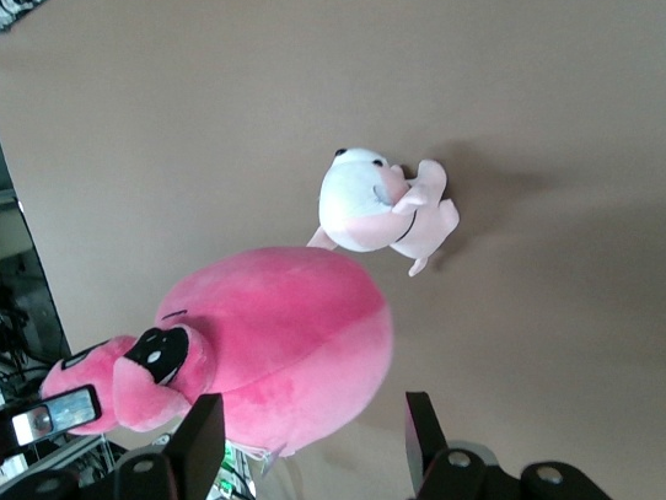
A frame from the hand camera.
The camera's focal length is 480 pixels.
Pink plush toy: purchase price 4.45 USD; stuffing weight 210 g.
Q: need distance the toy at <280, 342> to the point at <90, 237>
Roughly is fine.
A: 118 centimetres
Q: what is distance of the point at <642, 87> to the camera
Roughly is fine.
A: 44 centimetres
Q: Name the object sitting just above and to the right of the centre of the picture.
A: A white plush dog toy
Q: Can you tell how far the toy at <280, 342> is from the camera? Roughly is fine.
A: 22 centimetres
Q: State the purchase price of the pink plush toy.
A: The purchase price of the pink plush toy is 4.45 USD.
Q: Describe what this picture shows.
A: A large pink plush toy and a smaller white plush dog are on a plain beige surface, with black gripper fingers at the bottom edge and some electronic equipment at the left.
